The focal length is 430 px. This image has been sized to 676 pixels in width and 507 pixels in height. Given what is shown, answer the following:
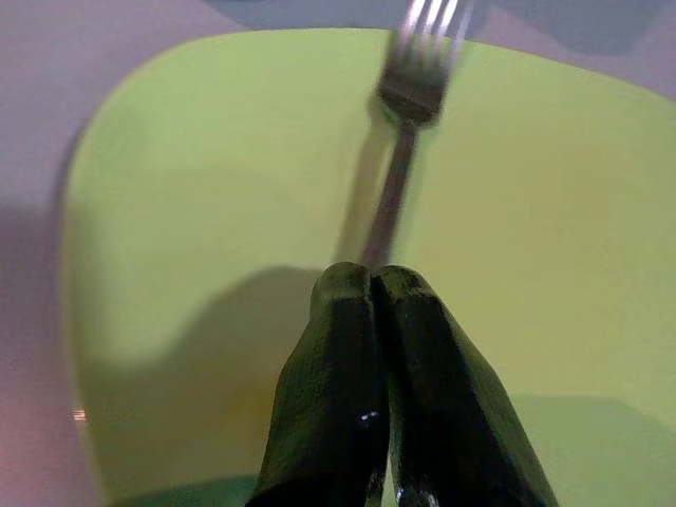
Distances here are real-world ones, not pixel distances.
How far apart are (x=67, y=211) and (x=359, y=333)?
0.075 meters

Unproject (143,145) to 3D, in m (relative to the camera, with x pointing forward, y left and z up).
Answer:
(0.112, 0.051, 0.028)

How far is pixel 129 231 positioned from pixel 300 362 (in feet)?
0.197

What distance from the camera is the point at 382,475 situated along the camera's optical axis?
0.067 meters

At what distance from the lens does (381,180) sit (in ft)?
0.427

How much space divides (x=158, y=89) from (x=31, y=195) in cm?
4.4

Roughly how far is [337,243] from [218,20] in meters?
0.105

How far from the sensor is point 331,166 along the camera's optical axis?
130 millimetres

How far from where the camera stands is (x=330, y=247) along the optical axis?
0.116 meters

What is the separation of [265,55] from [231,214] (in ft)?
0.191

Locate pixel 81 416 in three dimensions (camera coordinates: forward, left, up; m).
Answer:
(0.084, 0.051, -0.033)

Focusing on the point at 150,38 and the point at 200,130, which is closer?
the point at 200,130

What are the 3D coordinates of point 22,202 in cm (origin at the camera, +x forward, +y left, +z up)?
(11.0, 8.2, 1.2)

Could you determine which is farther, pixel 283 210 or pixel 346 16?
pixel 346 16

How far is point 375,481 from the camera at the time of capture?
6.3 cm

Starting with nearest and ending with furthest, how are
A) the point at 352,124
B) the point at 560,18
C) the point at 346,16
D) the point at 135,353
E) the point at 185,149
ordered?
the point at 135,353 → the point at 185,149 → the point at 352,124 → the point at 346,16 → the point at 560,18

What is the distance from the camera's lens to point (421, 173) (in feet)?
0.438

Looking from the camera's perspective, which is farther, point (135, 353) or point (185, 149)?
point (185, 149)

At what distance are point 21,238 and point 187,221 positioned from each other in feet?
0.131

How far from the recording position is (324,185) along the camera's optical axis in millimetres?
126

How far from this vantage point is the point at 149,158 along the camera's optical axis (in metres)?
0.112

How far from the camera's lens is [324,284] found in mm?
96

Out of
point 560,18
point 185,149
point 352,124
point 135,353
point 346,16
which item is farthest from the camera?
point 560,18
